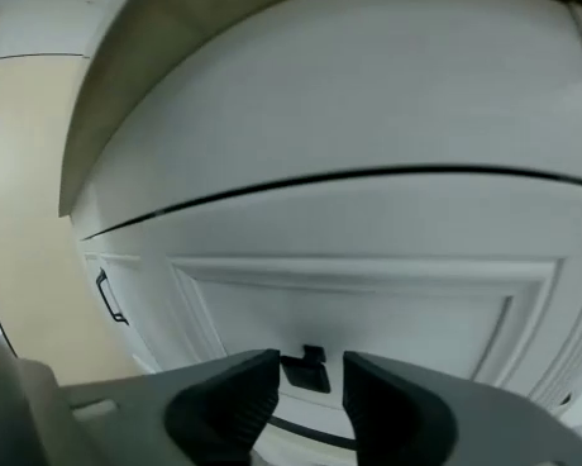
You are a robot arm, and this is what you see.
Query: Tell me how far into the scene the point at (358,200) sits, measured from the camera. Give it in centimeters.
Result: 6.2cm
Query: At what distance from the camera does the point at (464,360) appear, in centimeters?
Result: 5.7cm
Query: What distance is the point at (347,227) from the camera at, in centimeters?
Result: 6.7cm
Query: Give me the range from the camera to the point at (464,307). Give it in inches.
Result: 2.1in
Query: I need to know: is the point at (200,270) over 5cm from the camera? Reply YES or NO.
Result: YES
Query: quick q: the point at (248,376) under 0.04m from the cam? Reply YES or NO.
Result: NO
